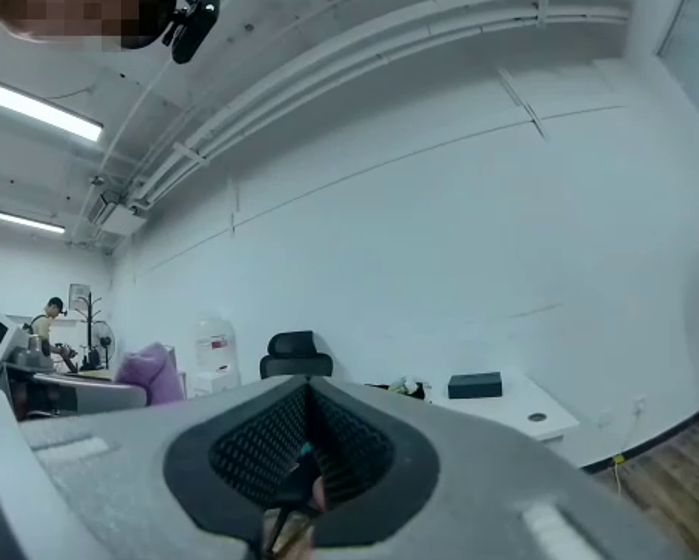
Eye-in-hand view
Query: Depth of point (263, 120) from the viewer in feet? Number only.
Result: 4.7
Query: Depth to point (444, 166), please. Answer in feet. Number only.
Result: 4.2
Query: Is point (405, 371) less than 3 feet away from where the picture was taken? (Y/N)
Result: N
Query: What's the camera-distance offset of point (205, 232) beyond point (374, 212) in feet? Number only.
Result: 2.2
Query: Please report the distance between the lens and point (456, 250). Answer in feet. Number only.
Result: 4.0
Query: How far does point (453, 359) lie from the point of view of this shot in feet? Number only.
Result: 3.9
